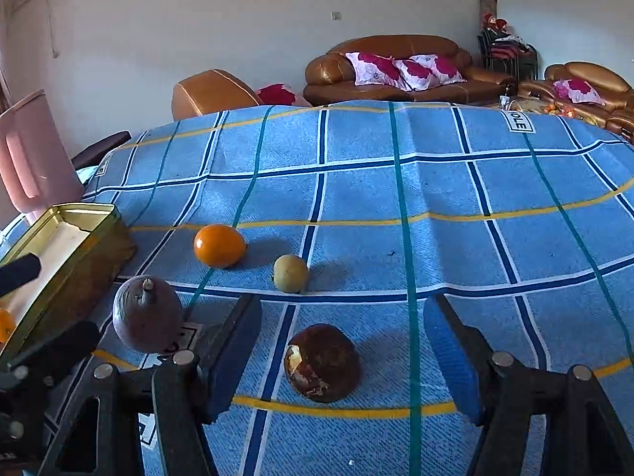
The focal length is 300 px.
For my depth test, please say which of the yellow fruit seen at (290,273) and the dark brown fruit seen at (322,363) is the farther object.
Answer: the yellow fruit
Depth to the blue checked cloth, please. [m] Roughly is fine.
Answer: ~0.23 m
